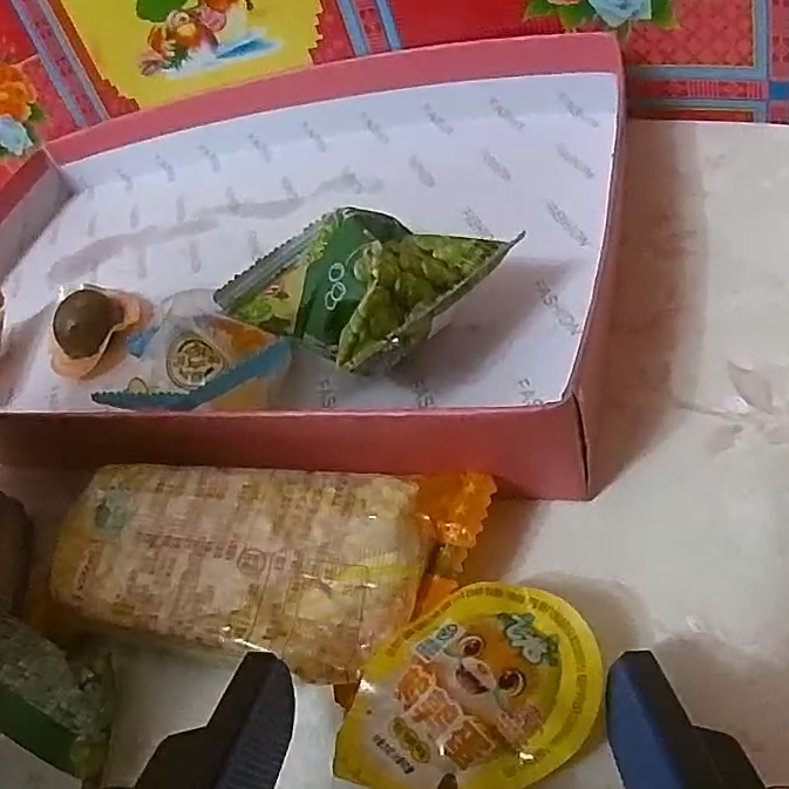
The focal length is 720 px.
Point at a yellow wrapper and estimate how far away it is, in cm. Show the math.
Position in the image: (484, 696)
Opposite edges: (372, 656), (583, 743)
Apparent span = √((583 - 372)² + (743 - 656)²) = 228 px
Real span ≈ 3.9 cm
Depth = focal length · real span / apparent span = 720 · 3.9 / 228 = 12.3 cm
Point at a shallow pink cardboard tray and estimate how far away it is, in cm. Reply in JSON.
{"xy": [504, 135], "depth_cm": 23.7}
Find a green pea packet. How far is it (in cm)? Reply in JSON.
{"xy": [361, 288], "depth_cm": 15.6}
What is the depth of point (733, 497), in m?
0.142
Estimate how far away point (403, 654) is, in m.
0.122
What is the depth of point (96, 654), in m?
0.144
